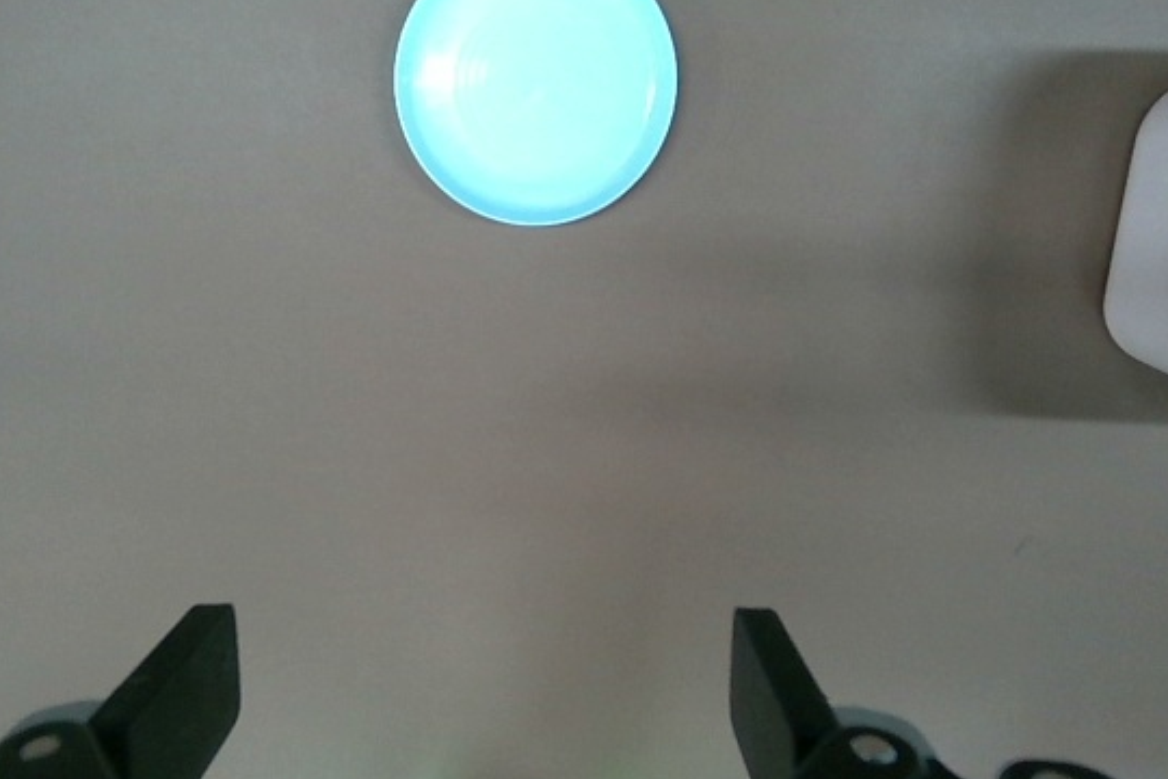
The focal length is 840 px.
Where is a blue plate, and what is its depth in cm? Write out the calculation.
Pixel: (535, 74)
Opposite edges: (394, 78), (678, 78)
Span in the image = 678 − 394 = 284 px
Real span ≈ 18.6 cm
Depth = focal length × real span ÷ span in the image = 840 × 18.6 ÷ 284 = 55.0 cm
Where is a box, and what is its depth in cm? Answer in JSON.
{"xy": [1162, 254], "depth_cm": 51.5}
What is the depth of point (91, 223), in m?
0.592
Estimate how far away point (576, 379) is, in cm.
61.3
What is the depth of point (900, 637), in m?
0.658
